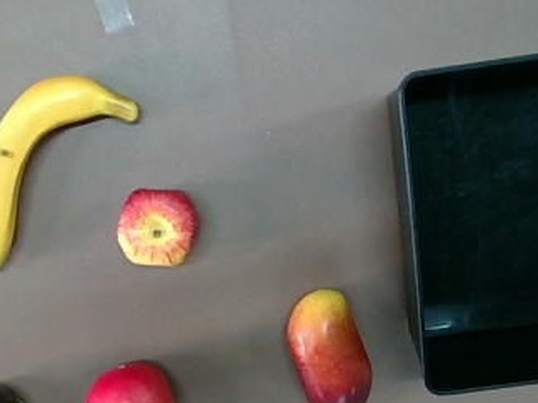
[request] If this photo were rotated 90 degrees clockwise, would the banana be below or above the apple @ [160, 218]?
[reply] above
[request] Suppose the image is cut down the middle and the two halves trade places. Would the apple then sit in the right-hand half?
[reply] yes
[request] Would the banana be in the half of this photo touching the neighbouring image if the neighbour went on the left?
[reply] yes
[request] Turn the image a quarter turn anticlockwise: which of the banana or the apple is then nearer the left-hand edge?
[reply] the banana
